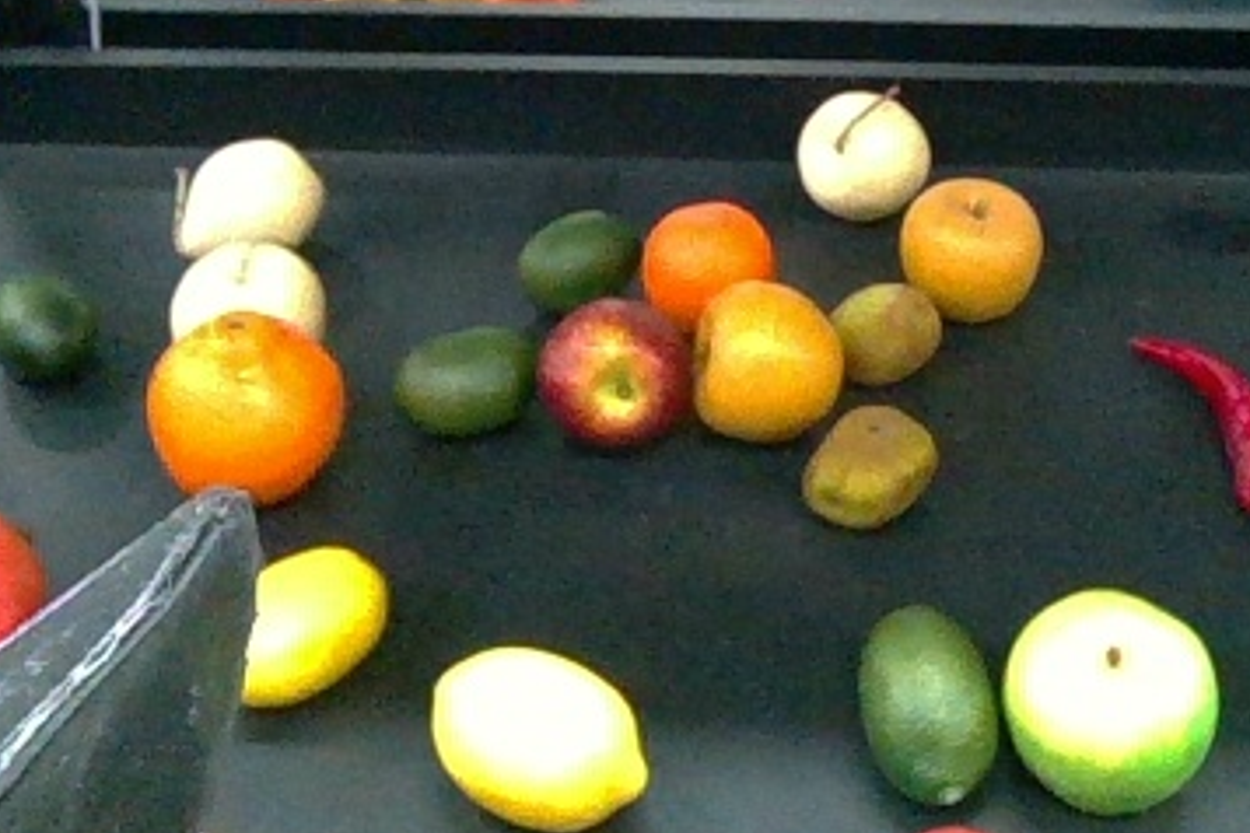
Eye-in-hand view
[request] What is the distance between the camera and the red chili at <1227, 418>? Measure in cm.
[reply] The camera is 75.2 centimeters from the red chili at <1227, 418>.
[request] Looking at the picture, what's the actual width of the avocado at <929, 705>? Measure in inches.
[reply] Looks like 2.2 inches.
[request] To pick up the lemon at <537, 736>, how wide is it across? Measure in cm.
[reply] 8.5 centimeters, roughly.
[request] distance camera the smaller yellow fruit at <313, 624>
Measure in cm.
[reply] About 60.1 centimeters from the camera.
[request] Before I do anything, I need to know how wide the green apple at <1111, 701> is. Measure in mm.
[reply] My estimate is 84 millimeters.
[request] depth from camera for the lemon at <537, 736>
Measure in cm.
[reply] It's about 54.3 centimeters away.
